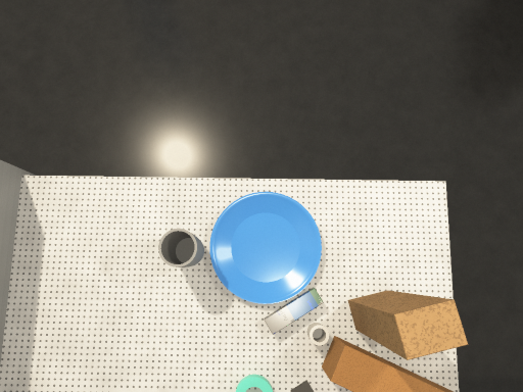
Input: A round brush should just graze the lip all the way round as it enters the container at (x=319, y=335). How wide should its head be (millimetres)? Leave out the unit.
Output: 21
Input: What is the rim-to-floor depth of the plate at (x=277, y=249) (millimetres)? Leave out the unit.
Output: 14
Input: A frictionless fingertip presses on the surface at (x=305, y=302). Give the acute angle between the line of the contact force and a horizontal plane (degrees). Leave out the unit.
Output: 89
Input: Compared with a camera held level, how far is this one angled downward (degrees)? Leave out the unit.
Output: 80
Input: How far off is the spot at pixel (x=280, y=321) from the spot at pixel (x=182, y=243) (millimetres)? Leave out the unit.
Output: 210
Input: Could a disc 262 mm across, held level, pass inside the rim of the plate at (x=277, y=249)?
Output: no
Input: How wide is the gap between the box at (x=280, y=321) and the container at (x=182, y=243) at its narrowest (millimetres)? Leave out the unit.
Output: 142
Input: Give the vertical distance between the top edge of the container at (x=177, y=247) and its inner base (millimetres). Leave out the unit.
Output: 100
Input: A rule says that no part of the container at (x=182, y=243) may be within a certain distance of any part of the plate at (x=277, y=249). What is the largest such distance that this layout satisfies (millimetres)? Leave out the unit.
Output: 10
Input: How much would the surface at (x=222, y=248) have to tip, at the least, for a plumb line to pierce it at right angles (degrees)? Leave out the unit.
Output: 22
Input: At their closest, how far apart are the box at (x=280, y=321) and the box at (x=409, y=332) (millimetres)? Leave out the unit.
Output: 43
